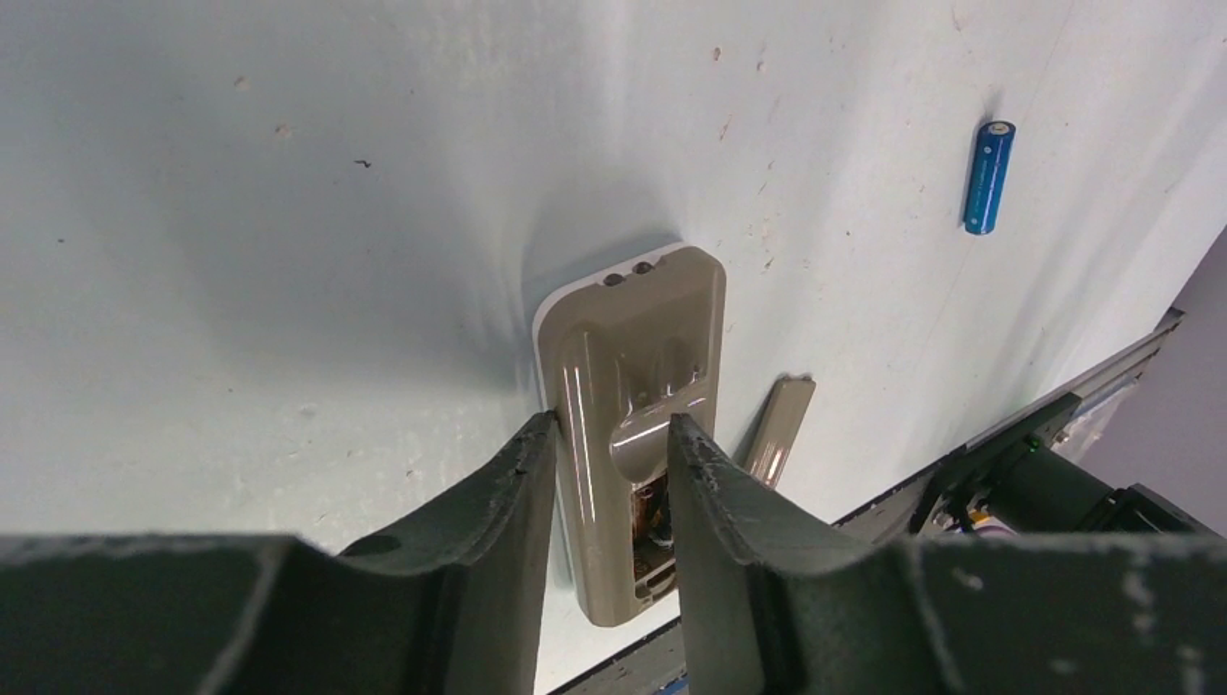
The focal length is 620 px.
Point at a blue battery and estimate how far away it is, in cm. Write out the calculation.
Location: (990, 177)
Endpoints: (974, 233), (998, 120)
Size in the image = √((998 − 974)² + (233 − 120)²) = 116 px
Real size ≈ 4.2 cm
Depth = focal length × real size / size in the image = 620 × 4.2 / 116 = 22.4 cm
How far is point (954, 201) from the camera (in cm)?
22.9
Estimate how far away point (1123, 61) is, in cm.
24.9
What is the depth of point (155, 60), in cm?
8.2
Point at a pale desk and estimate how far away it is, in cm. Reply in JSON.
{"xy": [290, 217], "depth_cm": 10.2}
